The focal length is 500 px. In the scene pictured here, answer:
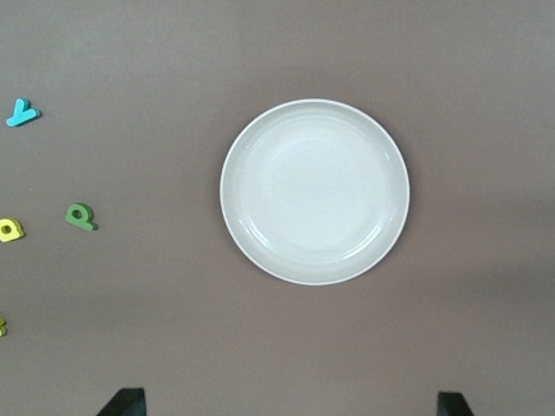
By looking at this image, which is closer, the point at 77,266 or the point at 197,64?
the point at 197,64

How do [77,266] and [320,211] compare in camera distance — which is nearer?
[320,211]

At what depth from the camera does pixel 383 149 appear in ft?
1.664

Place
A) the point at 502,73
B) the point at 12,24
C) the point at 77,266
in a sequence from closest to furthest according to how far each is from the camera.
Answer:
the point at 502,73 < the point at 12,24 < the point at 77,266

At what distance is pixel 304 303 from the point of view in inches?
22.47

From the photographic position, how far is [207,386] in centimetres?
61.0

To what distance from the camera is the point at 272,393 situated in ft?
1.973

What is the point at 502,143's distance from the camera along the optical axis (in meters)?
0.504

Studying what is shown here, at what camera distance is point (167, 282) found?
586 millimetres

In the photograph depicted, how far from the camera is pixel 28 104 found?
0.558 meters

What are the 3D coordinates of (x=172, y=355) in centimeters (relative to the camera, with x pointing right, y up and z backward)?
(-12.5, -17.8, -60.6)

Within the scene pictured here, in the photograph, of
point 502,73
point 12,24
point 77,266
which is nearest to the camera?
point 502,73

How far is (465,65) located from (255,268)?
12.39 inches

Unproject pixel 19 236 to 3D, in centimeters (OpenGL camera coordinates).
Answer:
(-29.0, -3.3, -58.8)

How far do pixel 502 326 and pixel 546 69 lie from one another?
287 mm

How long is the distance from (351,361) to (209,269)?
0.200 meters

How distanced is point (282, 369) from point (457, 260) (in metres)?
0.244

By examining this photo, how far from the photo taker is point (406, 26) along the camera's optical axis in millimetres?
493

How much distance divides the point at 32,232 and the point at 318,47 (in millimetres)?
384

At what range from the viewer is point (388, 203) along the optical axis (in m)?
0.523

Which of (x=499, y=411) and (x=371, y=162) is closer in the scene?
(x=371, y=162)

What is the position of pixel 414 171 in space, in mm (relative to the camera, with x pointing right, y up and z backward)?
(147, 39, -522)

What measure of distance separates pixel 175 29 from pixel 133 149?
135 millimetres
